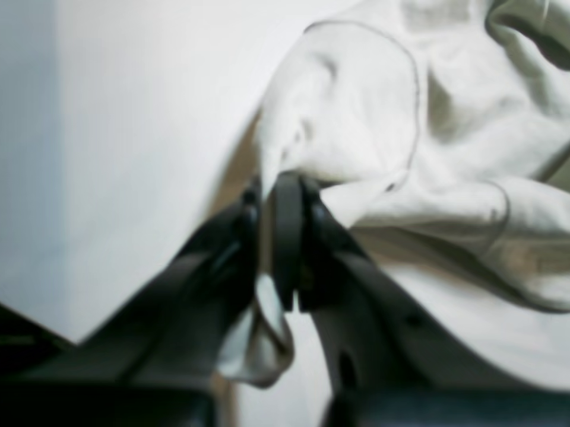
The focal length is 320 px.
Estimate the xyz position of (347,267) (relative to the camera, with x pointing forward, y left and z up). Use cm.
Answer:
(7.8, -1.5, -1.3)

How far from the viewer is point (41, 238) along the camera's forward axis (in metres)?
0.137

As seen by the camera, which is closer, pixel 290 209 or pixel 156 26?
pixel 290 209

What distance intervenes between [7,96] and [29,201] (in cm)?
5.2

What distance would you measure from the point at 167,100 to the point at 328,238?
116mm

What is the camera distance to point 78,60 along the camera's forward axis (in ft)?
0.501

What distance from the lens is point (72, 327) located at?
5.26 inches

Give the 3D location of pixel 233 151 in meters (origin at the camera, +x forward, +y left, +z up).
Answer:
(0.157, 0.026, 0.030)

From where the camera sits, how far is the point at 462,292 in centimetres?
17.3

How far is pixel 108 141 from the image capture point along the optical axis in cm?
14.9

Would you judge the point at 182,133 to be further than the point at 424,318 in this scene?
Yes

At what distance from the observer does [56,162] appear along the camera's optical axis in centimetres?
14.3

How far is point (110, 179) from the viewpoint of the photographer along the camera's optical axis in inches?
5.74

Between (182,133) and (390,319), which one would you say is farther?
(182,133)

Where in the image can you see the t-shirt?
[450, 149]

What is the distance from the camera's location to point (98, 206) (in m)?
0.143

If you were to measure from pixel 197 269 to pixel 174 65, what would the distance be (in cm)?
12.8

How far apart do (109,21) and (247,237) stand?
0.146 metres
